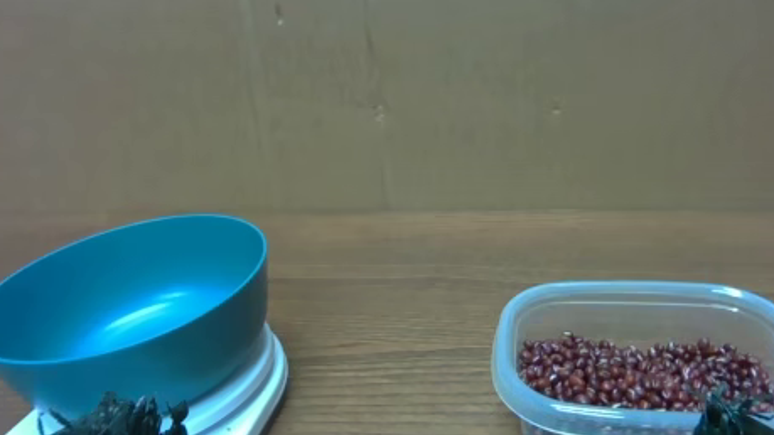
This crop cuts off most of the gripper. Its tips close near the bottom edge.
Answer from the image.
Is the white kitchen scale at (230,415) to your left, gripper-wise? True or false?
True.
Do you need to move left to be aligned with the bowl at (129,317)? True or false?
True.
The bowl at (129,317) — how far ahead of the fingertips along the approach axis?
259 millimeters.
Work out how far the white kitchen scale is from the camera's viewpoint.
326 millimeters.
